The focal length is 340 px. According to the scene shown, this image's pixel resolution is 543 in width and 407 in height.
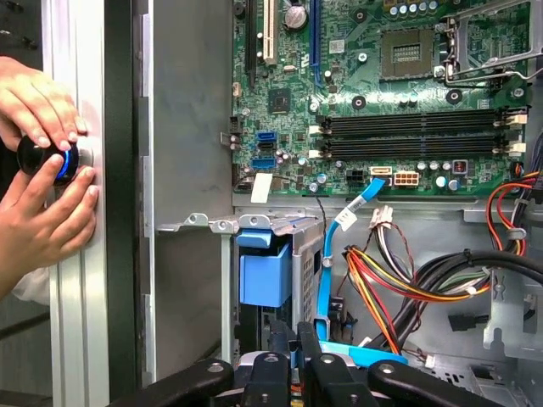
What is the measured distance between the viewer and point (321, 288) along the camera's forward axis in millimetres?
247

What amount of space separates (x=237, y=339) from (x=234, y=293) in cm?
2.5

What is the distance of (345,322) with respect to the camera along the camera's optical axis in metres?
0.309

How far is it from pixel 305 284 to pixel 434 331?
0.166m

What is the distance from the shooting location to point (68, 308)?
0.424 meters

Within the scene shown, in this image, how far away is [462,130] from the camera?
264mm

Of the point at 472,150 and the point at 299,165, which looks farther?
the point at 299,165

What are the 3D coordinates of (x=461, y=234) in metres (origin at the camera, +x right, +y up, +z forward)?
(0.160, -0.022, 0.281)

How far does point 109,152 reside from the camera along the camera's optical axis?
0.182 meters

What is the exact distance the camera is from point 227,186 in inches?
12.99

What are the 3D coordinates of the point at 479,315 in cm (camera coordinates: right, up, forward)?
(17.6, -9.1, 28.1)

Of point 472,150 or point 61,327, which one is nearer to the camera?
point 472,150

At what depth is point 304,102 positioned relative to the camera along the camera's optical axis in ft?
1.006

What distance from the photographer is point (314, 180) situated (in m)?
0.305

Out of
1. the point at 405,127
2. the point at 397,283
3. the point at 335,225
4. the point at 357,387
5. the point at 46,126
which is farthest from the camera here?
the point at 46,126

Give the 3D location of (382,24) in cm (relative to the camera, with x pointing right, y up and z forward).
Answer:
(9.4, 15.7, 28.4)

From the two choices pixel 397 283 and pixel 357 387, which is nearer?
pixel 357 387

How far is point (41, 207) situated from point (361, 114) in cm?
35.8

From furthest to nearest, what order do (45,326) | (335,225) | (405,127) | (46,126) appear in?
(45,326) → (46,126) → (405,127) → (335,225)

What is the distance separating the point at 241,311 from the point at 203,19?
240mm

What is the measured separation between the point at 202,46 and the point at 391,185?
19.6 centimetres

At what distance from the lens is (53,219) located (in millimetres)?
374

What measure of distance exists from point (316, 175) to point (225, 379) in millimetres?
226
